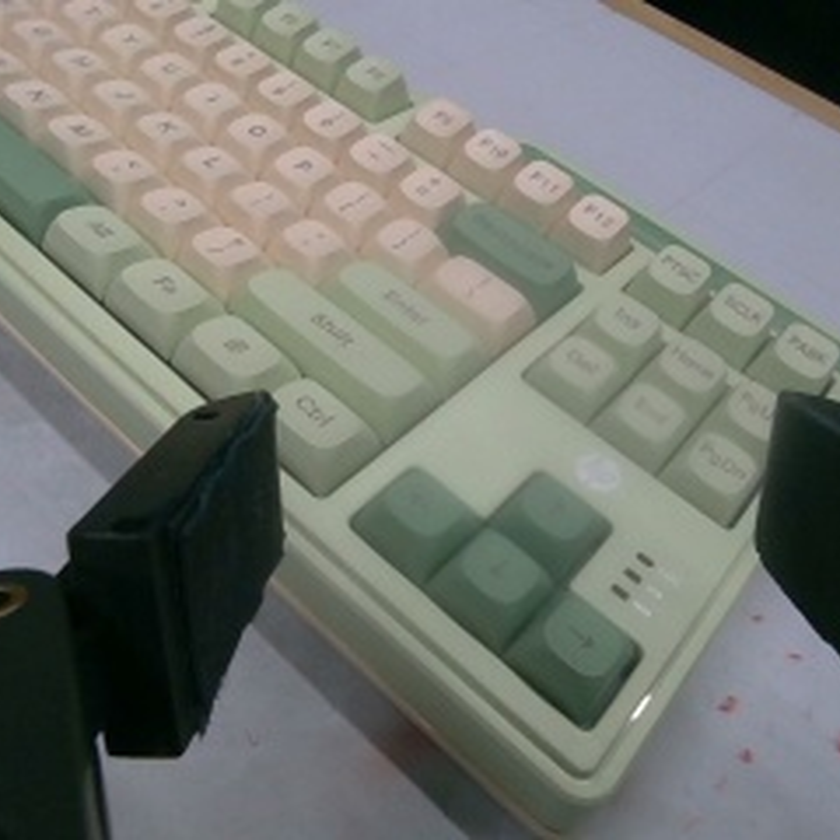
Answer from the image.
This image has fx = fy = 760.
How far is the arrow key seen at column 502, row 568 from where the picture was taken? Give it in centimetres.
13.9 cm.
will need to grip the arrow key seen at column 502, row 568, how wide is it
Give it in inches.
0.7 in.
